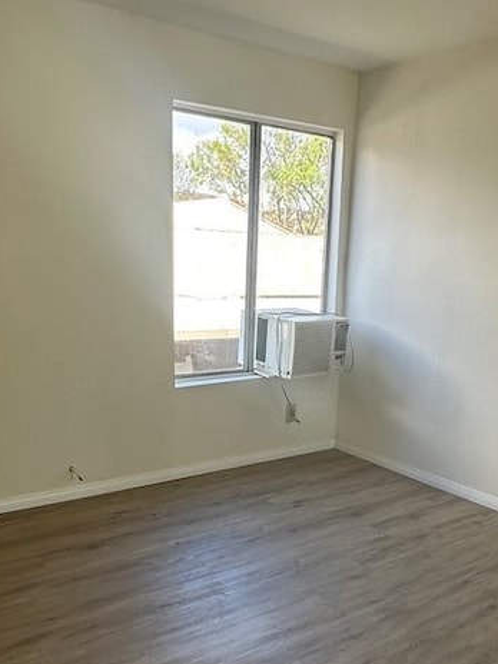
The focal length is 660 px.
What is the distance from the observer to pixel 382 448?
13.4 feet

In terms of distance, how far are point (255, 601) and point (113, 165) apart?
2.19 m

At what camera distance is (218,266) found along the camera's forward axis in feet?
12.8

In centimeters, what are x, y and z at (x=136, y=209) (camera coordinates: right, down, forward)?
(-57, -61, 349)

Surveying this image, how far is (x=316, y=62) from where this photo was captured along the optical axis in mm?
4001

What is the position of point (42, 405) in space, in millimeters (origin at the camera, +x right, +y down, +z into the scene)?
(-1020, 377, 3285)

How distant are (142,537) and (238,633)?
0.90 m

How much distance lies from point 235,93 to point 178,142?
41cm

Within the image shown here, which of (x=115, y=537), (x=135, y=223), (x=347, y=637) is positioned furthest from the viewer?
(x=135, y=223)

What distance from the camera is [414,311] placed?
3882mm

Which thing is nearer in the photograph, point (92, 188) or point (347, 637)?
point (347, 637)

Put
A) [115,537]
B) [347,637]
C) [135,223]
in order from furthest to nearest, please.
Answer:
[135,223]
[115,537]
[347,637]

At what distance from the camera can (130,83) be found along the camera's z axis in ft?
11.2

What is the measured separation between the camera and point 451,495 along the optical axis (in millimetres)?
3583

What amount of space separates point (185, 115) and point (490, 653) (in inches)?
117

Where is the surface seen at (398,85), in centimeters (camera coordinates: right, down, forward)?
(87, -140, 396)

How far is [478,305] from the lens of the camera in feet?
11.5

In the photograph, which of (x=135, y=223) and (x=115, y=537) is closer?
(x=115, y=537)

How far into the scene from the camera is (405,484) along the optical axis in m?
3.76

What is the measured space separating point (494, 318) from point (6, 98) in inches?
101

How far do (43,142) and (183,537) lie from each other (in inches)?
76.0

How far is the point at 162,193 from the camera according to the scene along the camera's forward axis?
356 cm

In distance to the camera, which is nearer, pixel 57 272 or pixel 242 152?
pixel 57 272
